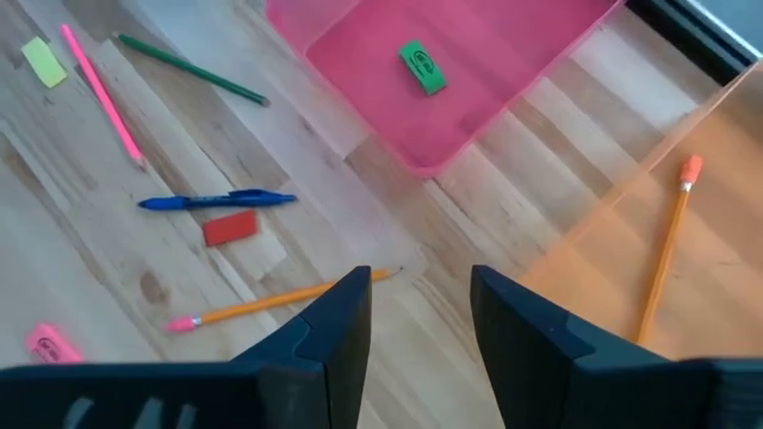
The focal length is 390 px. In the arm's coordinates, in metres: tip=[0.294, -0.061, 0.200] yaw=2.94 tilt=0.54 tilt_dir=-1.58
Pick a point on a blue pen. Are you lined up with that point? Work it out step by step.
Blue pen: at (253, 197)
Spot straight below the gripper: (432, 283)
Offset right in the picture ≈ -0.151 m
Offset up in the picture ≈ 0.071 m
Picture right, in the arm's axes = (cos(yaw), sin(yaw)) = (cos(2.94), sin(2.94)) = (-0.980, 0.200)
Picture up, in the arm's axes = (-sin(yaw), cos(yaw)) = (-0.200, -0.980)
Move = offset right × picture right + offset up × picture up = -0.151 × (-0.980, 0.200) + 0.071 × (-0.200, -0.980) = (0.134, -0.100) m
Goal = tip + move = (0.294, -0.061) + (0.134, -0.100) = (0.428, -0.161) m
Distance to move = √(0.134² + (-0.100)²) = 0.167 m
Lined up (within 0.02 m)? 0.167 ≥ 0.02, so no
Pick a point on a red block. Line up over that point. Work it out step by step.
Red block: at (229, 228)
Spot straight below the gripper: (432, 283)
Offset right in the picture ≈ -0.171 m
Offset up in the picture ≈ 0.045 m
Picture right, in the arm's axes = (cos(yaw), sin(yaw)) = (cos(2.94), sin(2.94)) = (-0.980, 0.200)
Picture up, in the arm's axes = (-sin(yaw), cos(yaw)) = (-0.200, -0.980)
Move = offset right × picture right + offset up × picture up = -0.171 × (-0.980, 0.200) + 0.045 × (-0.200, -0.980) = (0.159, -0.078) m
Goal = tip + move = (0.294, -0.061) + (0.159, -0.078) = (0.453, -0.139) m
Distance to move = √(0.159² + (-0.078)²) = 0.177 m
Already lined up (within 0.02 m)? 0.177 ≥ 0.02, so no
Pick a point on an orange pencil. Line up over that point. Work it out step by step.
Orange pencil: at (693, 167)
Spot straight below the gripper: (432, 283)
Offset right in the picture ≈ 0.207 m
Offset up in the picture ≈ 0.091 m
Picture right, in the arm's axes = (cos(yaw), sin(yaw)) = (cos(2.94), sin(2.94)) = (-0.980, 0.200)
Picture up, in the arm's axes = (-sin(yaw), cos(yaw)) = (-0.200, -0.980)
Move = offset right × picture right + offset up × picture up = 0.207 × (-0.980, 0.200) + 0.091 × (-0.200, -0.980) = (-0.221, -0.048) m
Goal = tip + move = (0.294, -0.061) + (-0.221, -0.048) = (0.073, -0.109) m
Distance to move = √((-0.221)² + (-0.048)²) = 0.226 m
Already lined up (within 0.02 m)? 0.226 ≥ 0.02, so no
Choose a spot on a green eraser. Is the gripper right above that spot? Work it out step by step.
Green eraser: at (422, 66)
Spot straight below the gripper: (432, 283)
Offset right in the picture ≈ -0.006 m
Offset up in the picture ≈ 0.185 m
Picture right, in the arm's axes = (cos(yaw), sin(yaw)) = (cos(2.94), sin(2.94)) = (-0.980, 0.200)
Picture up, in the arm's axes = (-sin(yaw), cos(yaw)) = (-0.200, -0.980)
Move = offset right × picture right + offset up × picture up = -0.006 × (-0.980, 0.200) + 0.185 × (-0.200, -0.980) = (-0.031, -0.182) m
Goal = tip + move = (0.294, -0.061) + (-0.031, -0.182) = (0.263, -0.243) m
Distance to move = √((-0.031)² + (-0.182)²) = 0.185 m
Lined up (within 0.02 m)? 0.185 ≥ 0.02, so no
